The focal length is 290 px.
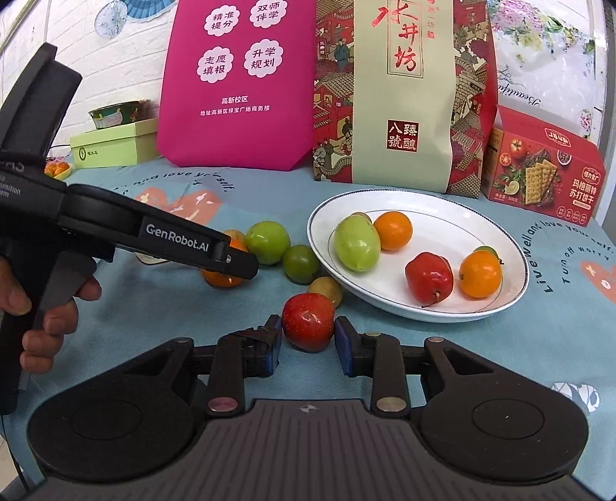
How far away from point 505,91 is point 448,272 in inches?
18.84

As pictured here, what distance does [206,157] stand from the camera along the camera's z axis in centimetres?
45.0

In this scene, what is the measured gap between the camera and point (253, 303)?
0.200 m

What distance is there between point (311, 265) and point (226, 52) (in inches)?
16.32

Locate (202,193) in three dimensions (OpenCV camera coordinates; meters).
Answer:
(-0.131, -0.071, 0.332)

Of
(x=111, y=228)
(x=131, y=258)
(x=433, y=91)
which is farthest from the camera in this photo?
(x=433, y=91)

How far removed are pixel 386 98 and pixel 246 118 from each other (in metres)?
0.221

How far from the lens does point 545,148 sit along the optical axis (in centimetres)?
29.6

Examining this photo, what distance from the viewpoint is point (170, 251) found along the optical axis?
117mm

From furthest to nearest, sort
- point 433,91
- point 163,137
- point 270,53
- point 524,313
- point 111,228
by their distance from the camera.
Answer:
point 163,137 → point 270,53 → point 433,91 → point 524,313 → point 111,228

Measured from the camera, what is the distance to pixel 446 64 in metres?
0.286

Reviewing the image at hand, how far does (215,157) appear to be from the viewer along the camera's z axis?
1.468 feet

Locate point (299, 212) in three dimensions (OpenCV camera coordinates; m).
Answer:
(-0.011, -0.043, 0.320)

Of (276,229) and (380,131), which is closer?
(276,229)

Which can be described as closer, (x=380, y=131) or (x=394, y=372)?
(x=394, y=372)

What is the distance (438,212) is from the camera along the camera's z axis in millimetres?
303

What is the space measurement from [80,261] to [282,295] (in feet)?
0.457

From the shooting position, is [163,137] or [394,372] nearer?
[394,372]

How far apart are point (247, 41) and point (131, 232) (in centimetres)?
44.2

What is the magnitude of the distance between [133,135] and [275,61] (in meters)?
0.320

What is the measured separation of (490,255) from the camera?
7.57 inches

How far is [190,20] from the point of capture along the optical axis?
375 mm

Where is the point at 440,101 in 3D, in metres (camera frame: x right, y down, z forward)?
(0.170, -0.194, 0.309)
